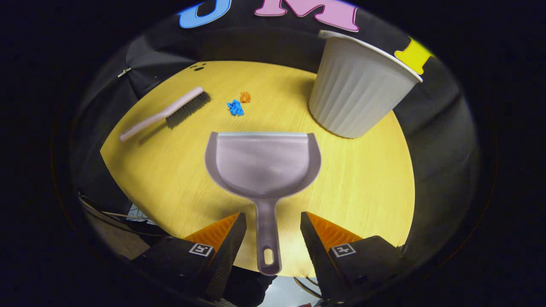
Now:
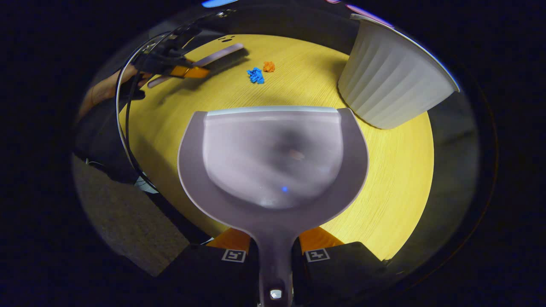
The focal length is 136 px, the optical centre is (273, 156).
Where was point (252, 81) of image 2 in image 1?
[233, 113]
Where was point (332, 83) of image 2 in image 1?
[303, 105]
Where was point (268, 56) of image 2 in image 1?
[242, 85]
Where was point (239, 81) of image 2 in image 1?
[220, 115]
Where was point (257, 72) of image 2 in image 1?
[236, 104]
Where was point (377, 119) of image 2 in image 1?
[348, 130]
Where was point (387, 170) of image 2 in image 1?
[367, 172]
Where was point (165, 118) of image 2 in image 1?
[153, 154]
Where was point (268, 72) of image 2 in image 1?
[245, 102]
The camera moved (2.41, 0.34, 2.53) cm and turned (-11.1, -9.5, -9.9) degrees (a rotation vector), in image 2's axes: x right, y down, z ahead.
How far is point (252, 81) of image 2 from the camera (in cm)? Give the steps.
Same point in image 1: (233, 113)
Lens distortion: too large to triangulate
Estimated depth ≈ 24.7 cm
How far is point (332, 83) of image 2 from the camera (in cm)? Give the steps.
Same point in image 1: (303, 105)
Lens distortion: too large to triangulate
Estimated depth ≈ 25.5 cm
